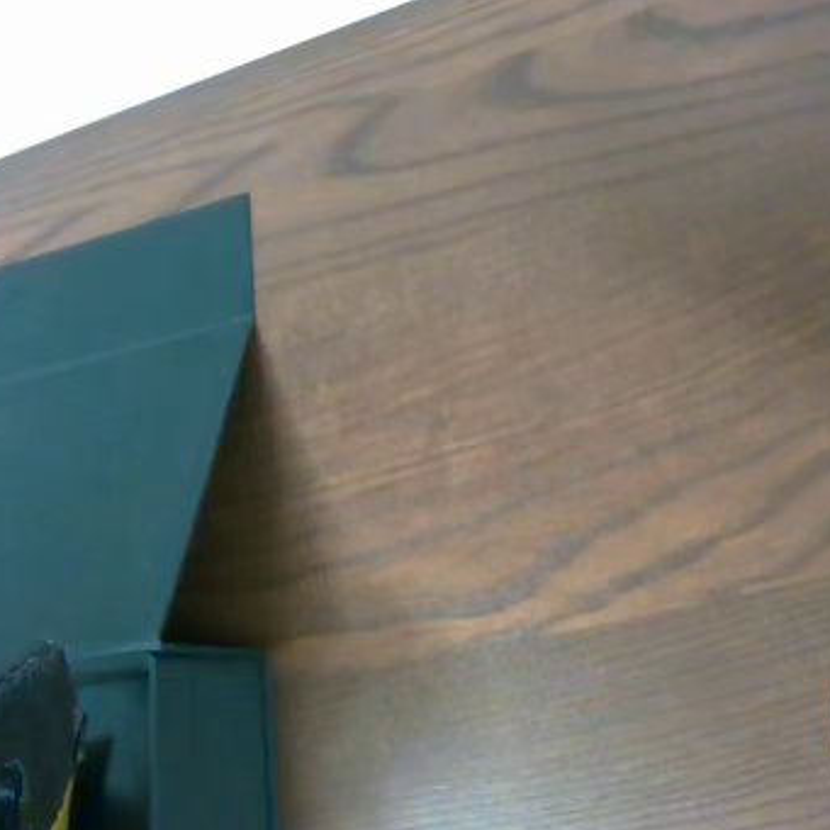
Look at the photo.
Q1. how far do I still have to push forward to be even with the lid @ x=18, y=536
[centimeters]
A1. 20.5 centimeters

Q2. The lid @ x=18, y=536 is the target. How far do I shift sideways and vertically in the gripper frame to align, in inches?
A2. left: 7.1 inches, down: 4.5 inches

